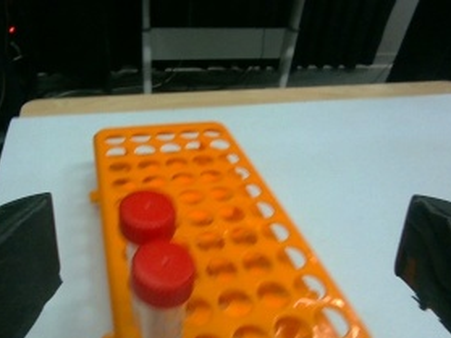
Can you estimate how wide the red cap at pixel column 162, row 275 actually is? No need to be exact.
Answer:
0.02 m.
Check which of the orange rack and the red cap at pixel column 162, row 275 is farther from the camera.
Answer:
The orange rack.
